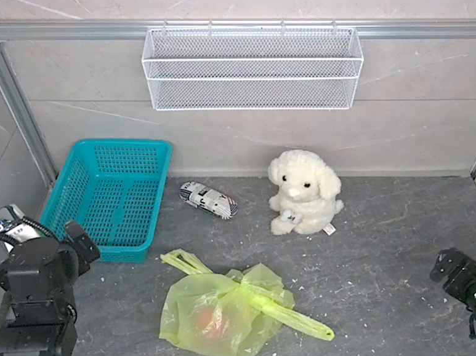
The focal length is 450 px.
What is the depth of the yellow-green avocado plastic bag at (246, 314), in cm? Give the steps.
Endpoints: (164, 299), (328, 329)
Actual span ≈ 32.4 cm
Span in the image = √((328 − 164)² + (329 − 299)²) = 167 px
Distance from the camera = focal length × actual span ÷ span in the image = 450 × 32.4 ÷ 167 = 87.3 cm
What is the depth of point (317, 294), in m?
1.001
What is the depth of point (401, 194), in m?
1.193
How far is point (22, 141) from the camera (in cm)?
112.7
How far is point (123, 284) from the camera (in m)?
1.020
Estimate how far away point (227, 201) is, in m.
1.134
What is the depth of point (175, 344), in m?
0.809
